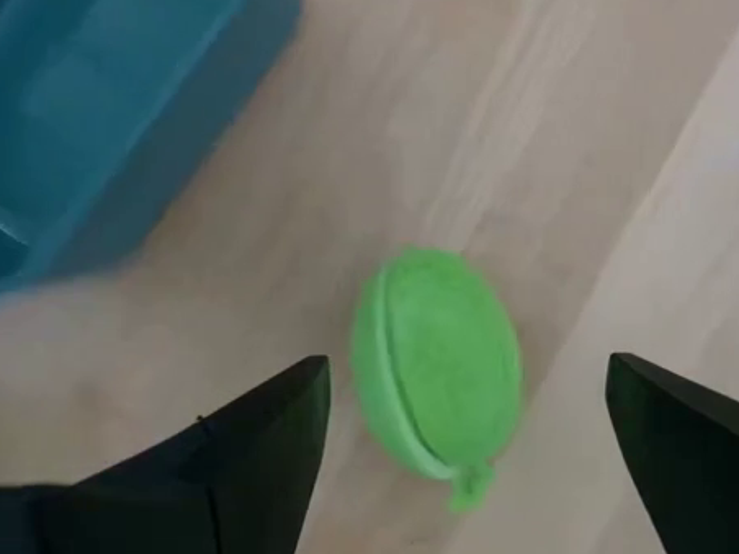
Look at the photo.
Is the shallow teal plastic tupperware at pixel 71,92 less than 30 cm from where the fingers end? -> yes
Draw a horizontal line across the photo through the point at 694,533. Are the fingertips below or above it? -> above
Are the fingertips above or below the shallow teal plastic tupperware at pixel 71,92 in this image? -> below
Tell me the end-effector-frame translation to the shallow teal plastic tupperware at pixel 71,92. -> left: 122 mm, then up: 54 mm, then forward: 84 mm
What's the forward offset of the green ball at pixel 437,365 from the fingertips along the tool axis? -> 27 mm
